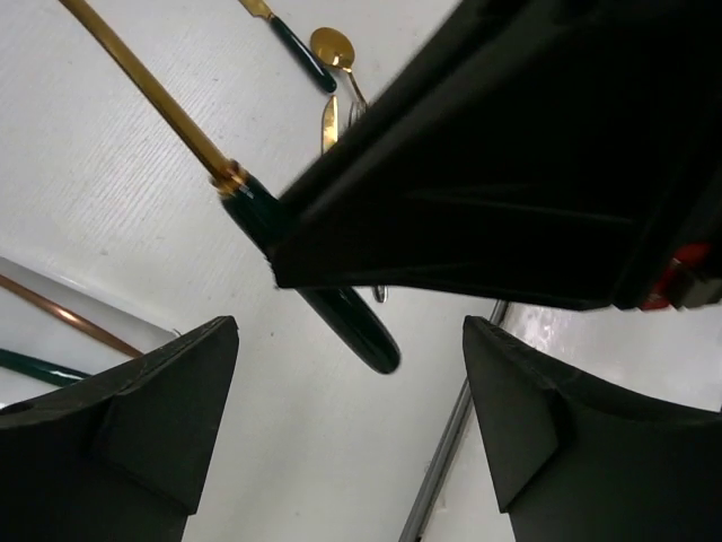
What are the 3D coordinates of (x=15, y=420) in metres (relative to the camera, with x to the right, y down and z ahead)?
(-0.052, 0.021, 0.065)

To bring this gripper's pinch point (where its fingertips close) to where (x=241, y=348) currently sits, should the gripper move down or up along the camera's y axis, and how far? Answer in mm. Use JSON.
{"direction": "down", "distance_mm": 45}

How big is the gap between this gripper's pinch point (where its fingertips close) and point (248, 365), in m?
0.256

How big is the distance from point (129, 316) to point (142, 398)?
11.25 inches

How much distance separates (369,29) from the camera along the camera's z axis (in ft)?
1.468

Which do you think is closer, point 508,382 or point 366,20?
point 508,382

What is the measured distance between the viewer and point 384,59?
0.454 metres

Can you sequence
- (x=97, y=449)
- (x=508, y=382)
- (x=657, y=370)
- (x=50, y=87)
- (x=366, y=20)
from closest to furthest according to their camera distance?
(x=97, y=449), (x=508, y=382), (x=50, y=87), (x=366, y=20), (x=657, y=370)

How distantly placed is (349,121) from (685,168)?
38.4cm

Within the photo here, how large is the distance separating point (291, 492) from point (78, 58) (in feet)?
1.298

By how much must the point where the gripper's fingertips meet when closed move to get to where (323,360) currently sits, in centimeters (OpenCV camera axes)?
(-3.2, 6.1, 26.2)

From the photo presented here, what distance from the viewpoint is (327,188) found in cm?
9.9

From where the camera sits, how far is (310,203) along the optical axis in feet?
0.332

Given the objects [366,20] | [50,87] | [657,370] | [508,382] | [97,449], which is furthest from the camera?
[657,370]

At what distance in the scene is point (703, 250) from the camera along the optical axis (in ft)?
0.293

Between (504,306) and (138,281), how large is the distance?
1.253 feet

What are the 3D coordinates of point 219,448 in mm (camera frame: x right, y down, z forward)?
(-121, 143, 367)

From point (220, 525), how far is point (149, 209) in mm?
267

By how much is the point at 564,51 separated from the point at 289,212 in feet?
0.210

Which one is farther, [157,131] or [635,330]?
[635,330]

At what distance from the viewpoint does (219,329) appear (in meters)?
0.132

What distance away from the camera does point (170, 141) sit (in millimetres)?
360

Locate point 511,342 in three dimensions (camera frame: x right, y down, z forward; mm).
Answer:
(38, 17, 114)

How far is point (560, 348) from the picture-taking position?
54.8cm

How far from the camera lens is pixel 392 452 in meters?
0.441

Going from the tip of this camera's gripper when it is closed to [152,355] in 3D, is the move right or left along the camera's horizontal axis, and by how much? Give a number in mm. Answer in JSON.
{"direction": "left", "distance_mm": 46}

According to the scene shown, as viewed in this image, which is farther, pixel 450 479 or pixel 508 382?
pixel 450 479
